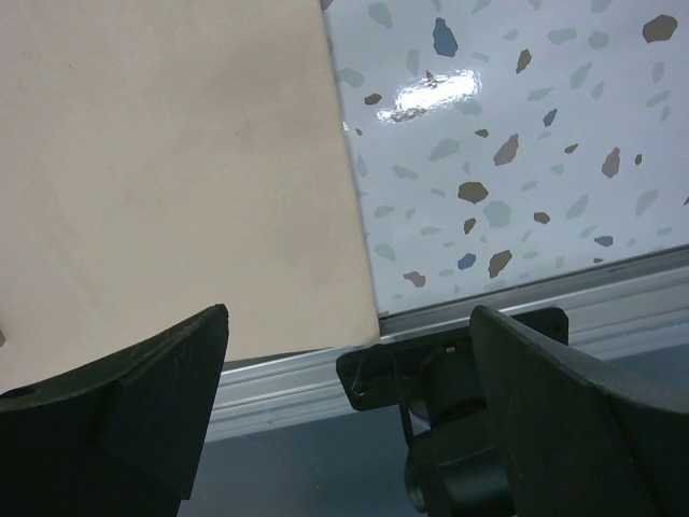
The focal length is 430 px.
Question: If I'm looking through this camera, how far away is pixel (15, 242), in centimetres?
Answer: 29.4 cm or so.

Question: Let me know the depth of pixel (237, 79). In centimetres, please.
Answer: It's roughly 24.3 cm from the lens.

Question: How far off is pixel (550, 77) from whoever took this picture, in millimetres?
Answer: About 251 mm from the camera.

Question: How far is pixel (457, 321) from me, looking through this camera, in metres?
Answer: 0.352 m, roughly.

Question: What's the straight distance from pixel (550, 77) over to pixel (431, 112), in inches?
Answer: ~2.9 in

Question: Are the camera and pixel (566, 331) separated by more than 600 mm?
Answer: no

